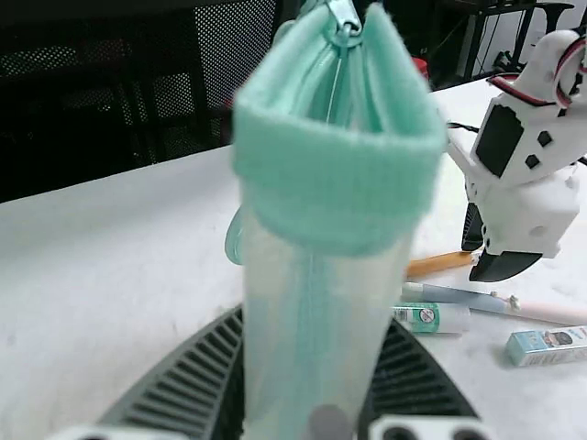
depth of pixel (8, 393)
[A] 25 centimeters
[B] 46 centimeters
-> [A]
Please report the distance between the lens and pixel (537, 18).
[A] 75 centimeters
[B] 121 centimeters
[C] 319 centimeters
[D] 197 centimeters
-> [D]
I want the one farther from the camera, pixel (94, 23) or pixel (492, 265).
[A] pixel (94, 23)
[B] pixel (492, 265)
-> [A]
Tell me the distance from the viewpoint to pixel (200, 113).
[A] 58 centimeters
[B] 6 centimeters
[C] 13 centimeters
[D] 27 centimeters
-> [A]
